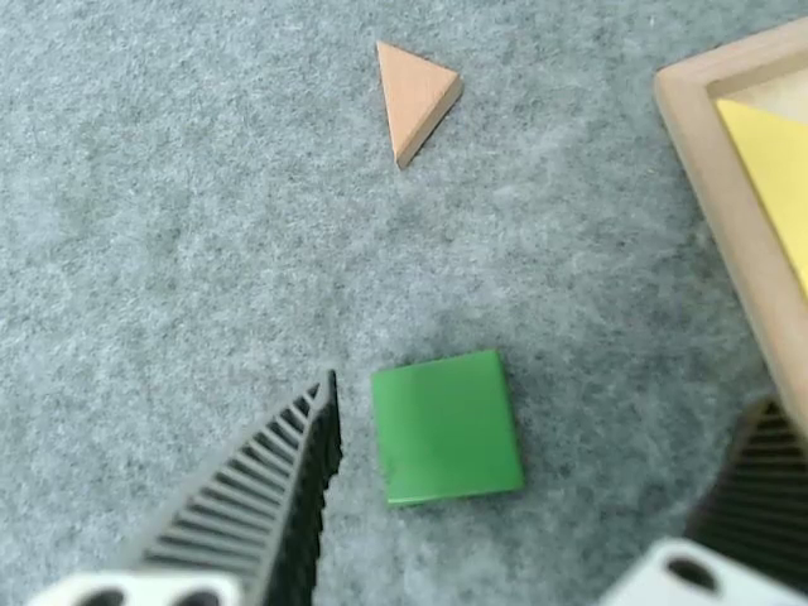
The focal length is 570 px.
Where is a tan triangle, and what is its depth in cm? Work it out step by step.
Location: (417, 91)
Edge pixels: (385, 105), (460, 94)
Apparent size = sqrt((460 - 385)^2 + (105 - 94)^2) = 76 px
True size ≈ 2.4 cm
Distance from the camera = focal length * true size / apparent size = 570 * 2.4 / 76 = 18.0 cm
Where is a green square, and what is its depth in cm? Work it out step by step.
Location: (446, 426)
Edge pixels: (432, 361), (457, 498)
Apparent size = sqrt((457 - 432)^2 + (498 - 361)^2) = 139 px
True size ≈ 3.5 cm
Distance from the camera = focal length * true size / apparent size = 570 * 3.5 / 139 = 14.4 cm
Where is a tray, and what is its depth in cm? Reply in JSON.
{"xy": [715, 177], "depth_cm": 14.0}
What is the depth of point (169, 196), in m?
0.20
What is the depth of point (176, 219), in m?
0.20
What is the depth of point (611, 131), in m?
0.16
